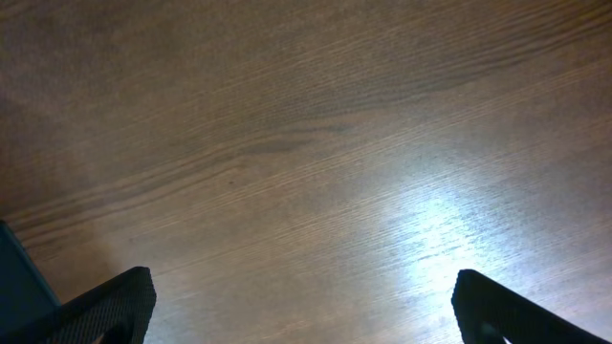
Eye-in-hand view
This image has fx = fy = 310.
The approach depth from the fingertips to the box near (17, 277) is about 140 mm.
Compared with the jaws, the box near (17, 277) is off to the left.
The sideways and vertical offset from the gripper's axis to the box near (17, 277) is 260 mm left and 133 mm down.
